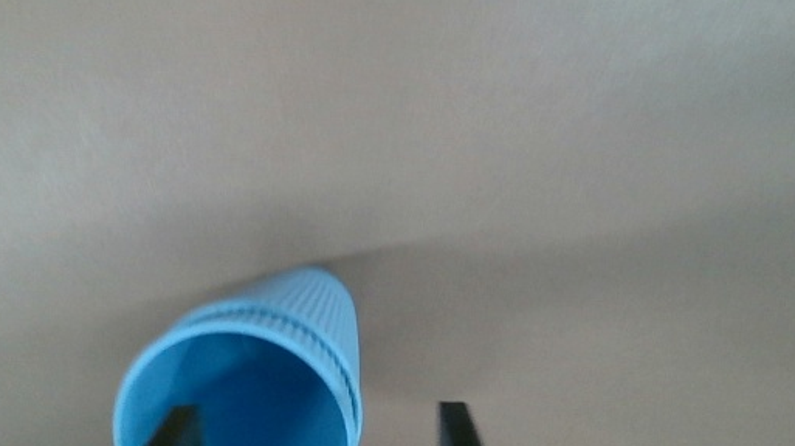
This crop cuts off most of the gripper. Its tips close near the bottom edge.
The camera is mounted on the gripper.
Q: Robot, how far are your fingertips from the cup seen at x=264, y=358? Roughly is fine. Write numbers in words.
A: fifteen centimetres
